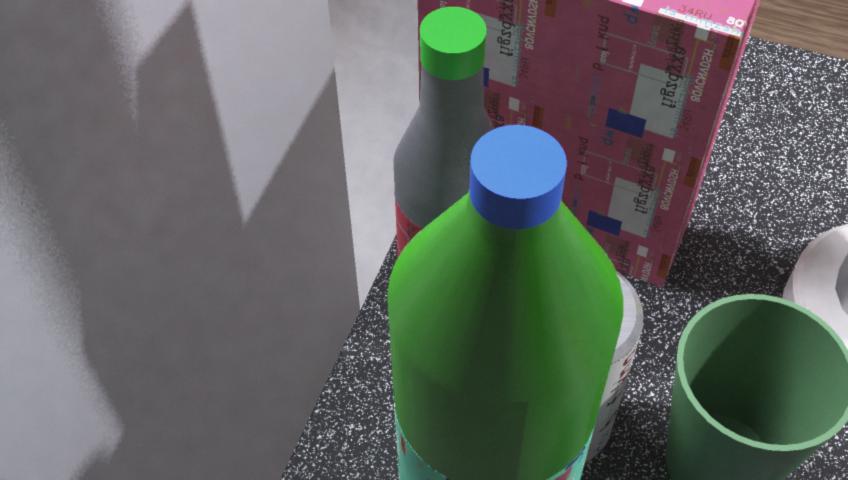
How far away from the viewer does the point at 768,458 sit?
51.0 centimetres

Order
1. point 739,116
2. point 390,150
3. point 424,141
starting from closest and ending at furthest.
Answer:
1. point 424,141
2. point 739,116
3. point 390,150

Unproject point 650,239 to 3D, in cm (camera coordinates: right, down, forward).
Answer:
(13.6, 0.0, 64.8)

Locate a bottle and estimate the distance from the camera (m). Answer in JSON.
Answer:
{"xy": [502, 324], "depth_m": 0.362}

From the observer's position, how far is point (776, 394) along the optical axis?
588mm

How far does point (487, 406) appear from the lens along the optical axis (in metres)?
0.380

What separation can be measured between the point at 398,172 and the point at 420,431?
0.556 feet

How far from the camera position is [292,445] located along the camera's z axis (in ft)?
4.119

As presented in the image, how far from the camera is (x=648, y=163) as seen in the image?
1.964 feet

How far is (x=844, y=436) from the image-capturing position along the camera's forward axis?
62.0 centimetres

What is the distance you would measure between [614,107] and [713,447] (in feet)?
0.604

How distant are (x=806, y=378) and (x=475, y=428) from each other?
0.804 ft

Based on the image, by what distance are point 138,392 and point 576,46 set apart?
0.444m

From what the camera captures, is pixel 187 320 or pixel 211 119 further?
pixel 187 320

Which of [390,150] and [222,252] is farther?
[390,150]

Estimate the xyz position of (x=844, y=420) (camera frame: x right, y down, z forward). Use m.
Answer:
(0.198, 0.085, 0.508)

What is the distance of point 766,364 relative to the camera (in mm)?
580

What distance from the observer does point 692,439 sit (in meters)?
0.539
